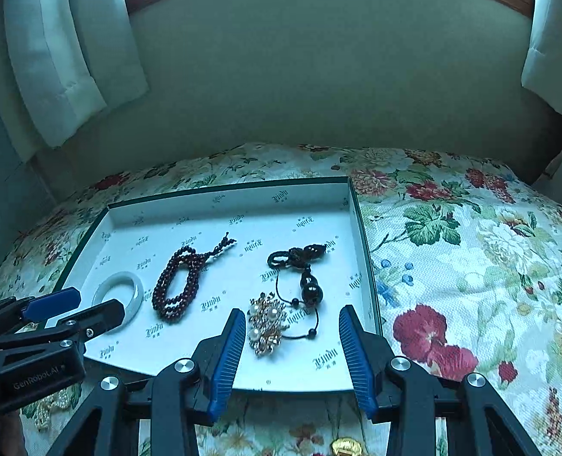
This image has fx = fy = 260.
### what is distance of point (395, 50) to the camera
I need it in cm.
35.5 centimetres

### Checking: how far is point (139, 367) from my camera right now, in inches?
7.0 inches

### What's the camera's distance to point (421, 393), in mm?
56 millimetres

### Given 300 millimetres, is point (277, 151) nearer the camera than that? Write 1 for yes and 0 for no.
0

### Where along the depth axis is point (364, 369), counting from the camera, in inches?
2.9 inches

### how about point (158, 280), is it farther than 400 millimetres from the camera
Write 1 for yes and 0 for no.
0

